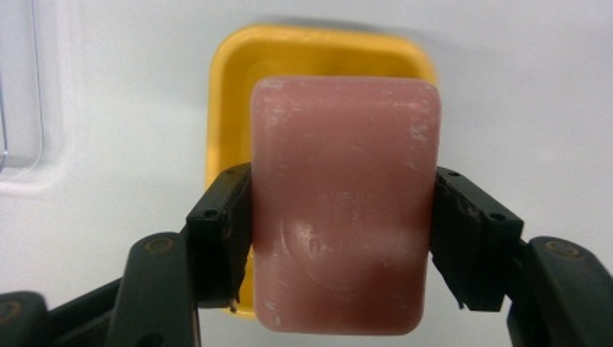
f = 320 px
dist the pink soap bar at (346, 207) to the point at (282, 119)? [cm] 2.8 centimeters.
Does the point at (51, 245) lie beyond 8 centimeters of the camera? Yes.
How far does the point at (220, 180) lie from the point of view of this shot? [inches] 3.5 inches.
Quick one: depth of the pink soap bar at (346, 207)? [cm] 8.2 centimeters.
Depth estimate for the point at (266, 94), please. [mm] 80 millimeters.
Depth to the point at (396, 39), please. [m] 0.129 meters.
